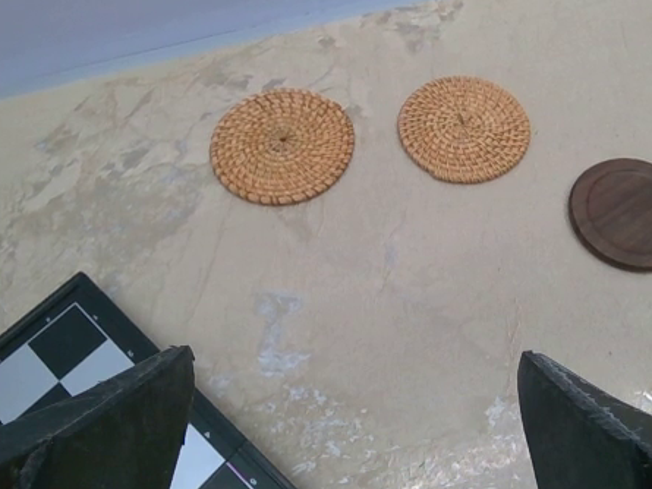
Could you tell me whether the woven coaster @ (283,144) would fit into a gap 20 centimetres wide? yes
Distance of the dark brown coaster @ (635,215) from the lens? 39.0 centimetres.
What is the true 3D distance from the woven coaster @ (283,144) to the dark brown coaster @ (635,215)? Looks like 25.6 centimetres.
